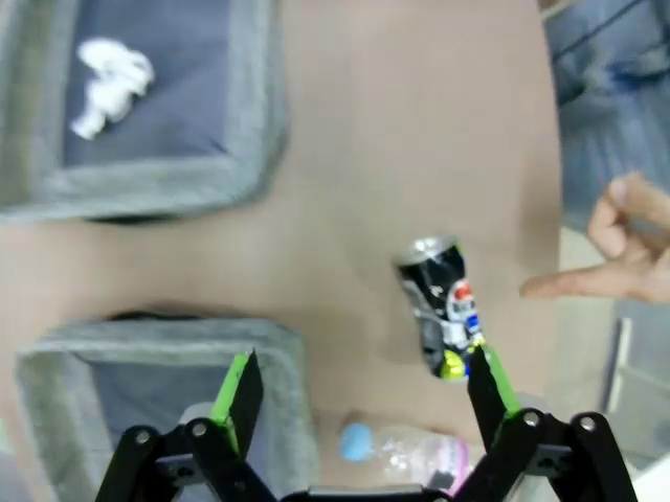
I want the one farther from the camera, pixel (x=71, y=284) or pixel (x=330, y=481). pixel (x=330, y=481)
how far pixel (x=71, y=284) from pixel (x=330, y=481)
Use centimeters. Leave out the unit. 29.9
Not the pixel distance, the real one: how far is pixel (x=439, y=479) from pixel (x=162, y=90) (centimeters)? Leave out the unit. 39.6
Report the depth value at pixel (x=162, y=90). Use centimeters. Leave out the unit. 26.9
I'd like the distance from the camera to pixel (x=397, y=177). Use centimeters. Leave out the unit. 30.3
Using depth, how far is pixel (x=598, y=150) from pixel (x=397, y=177) (centimeters)? Leave out the unit. 27.3
Of pixel (x=439, y=479) and pixel (x=598, y=150), which sits deeper in the scene? pixel (x=598, y=150)
